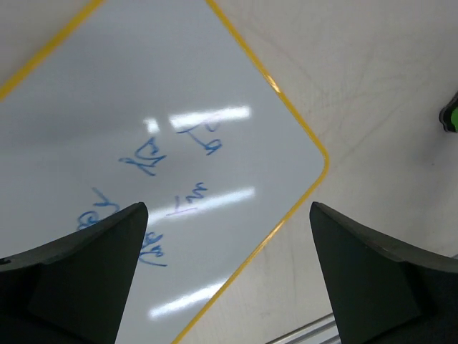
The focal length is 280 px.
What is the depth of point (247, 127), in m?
0.287
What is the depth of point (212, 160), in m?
0.281
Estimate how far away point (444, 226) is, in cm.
44.0
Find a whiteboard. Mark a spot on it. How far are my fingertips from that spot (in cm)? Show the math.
Where the fingertips would meet: pixel (227, 208), depth ≈ 14.9 cm
Whiteboard: pixel (150, 109), depth ≈ 25.1 cm
Forward = object depth - fingertip depth = 25.1 - 14.9 = 10.2 cm
Right of the fingertips ≈ -7.0 cm
Down from the fingertips ≈ -7.7 cm
Distance = √(forward² + right² + down²) = √(10.2² + (-7.0)² + (-7.7)²) = 14.6 cm
